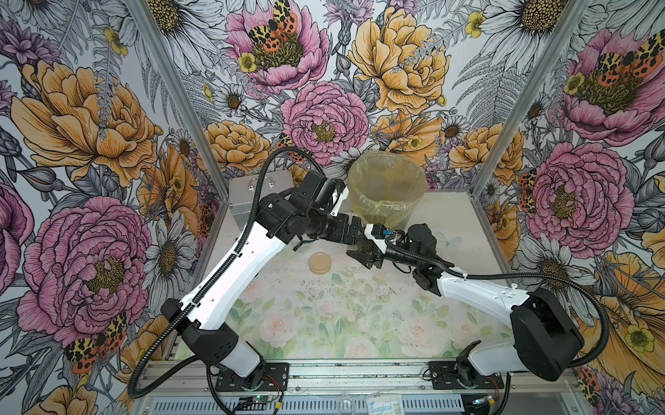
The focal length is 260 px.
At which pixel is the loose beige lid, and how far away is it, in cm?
(319, 263), 99.6 cm
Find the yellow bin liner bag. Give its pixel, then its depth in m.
(386, 186), 1.023 m
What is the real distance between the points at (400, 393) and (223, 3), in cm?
119.3
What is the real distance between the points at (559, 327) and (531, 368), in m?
0.088
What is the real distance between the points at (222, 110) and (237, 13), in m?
0.319
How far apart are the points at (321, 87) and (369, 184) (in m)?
0.380
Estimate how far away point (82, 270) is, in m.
0.577
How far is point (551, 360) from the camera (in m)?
0.423
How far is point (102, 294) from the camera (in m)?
0.626
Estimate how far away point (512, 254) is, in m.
1.029
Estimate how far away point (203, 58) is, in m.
0.838
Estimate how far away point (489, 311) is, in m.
0.516
